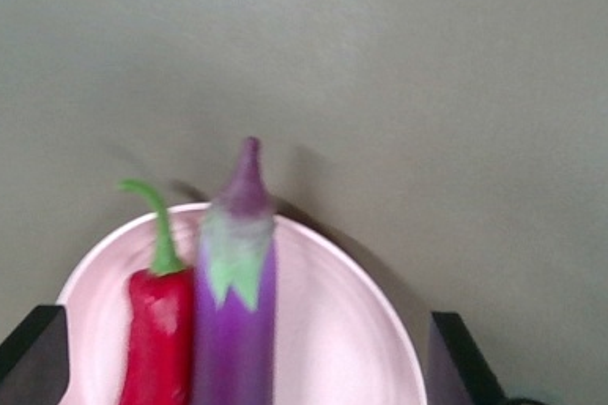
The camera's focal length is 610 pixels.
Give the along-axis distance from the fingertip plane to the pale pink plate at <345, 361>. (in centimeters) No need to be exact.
Around 14 centimeters
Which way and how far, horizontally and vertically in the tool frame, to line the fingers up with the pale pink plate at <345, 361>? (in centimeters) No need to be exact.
4 centimeters to the right, 7 centimeters down
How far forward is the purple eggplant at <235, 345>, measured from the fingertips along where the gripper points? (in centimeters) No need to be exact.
Around 10 centimeters
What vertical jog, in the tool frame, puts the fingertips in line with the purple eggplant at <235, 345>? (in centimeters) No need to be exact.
5 centimeters down
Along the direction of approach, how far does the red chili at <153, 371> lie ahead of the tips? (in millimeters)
Around 123 millimeters
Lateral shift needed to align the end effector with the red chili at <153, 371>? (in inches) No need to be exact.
2 inches to the left
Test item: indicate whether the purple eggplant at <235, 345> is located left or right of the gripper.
Left
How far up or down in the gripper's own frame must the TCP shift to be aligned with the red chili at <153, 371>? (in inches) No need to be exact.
3 inches down
